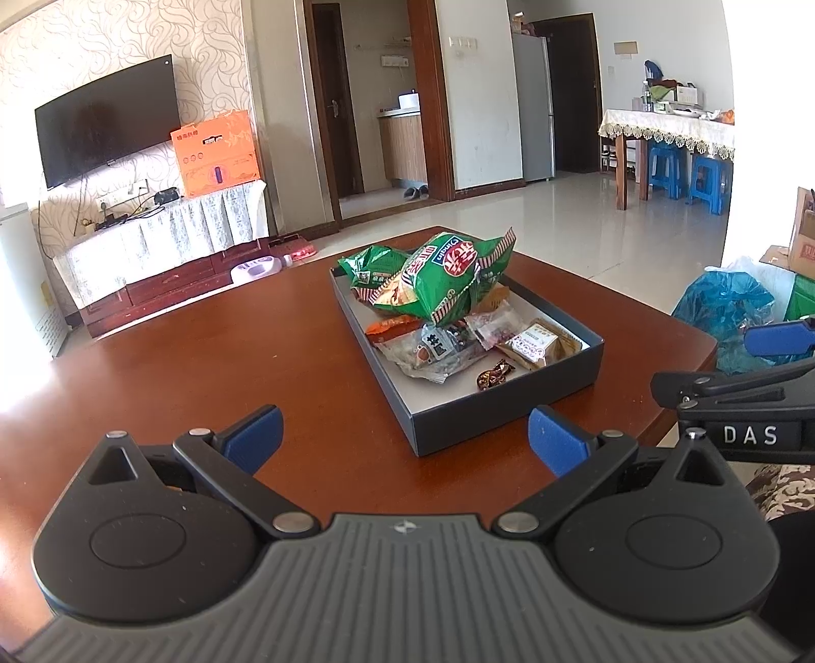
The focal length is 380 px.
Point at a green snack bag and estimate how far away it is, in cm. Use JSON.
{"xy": [454, 270], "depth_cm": 31.3}
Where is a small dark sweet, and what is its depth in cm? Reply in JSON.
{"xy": [508, 366], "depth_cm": 32.8}
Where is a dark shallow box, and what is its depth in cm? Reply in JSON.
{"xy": [437, 417], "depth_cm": 25.5}
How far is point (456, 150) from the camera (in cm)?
286.4
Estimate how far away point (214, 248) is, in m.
1.80
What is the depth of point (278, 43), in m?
1.83
